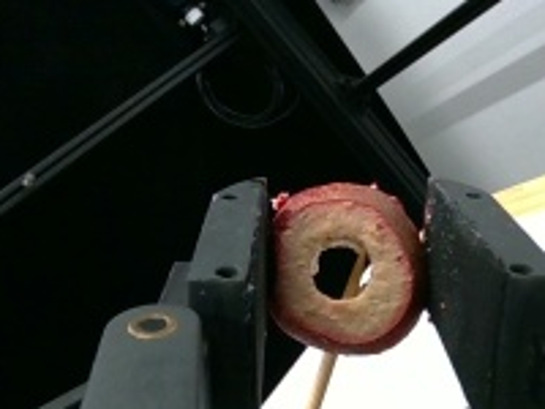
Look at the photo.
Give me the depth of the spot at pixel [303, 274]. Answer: 4.2 in.
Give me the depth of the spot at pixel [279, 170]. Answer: 60.5 in.
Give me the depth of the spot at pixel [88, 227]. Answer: 50.4 in.
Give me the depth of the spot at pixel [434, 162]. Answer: 70.7 in.
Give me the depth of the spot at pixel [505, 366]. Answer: 3.0 in.
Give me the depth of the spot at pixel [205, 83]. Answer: 58.3 in.
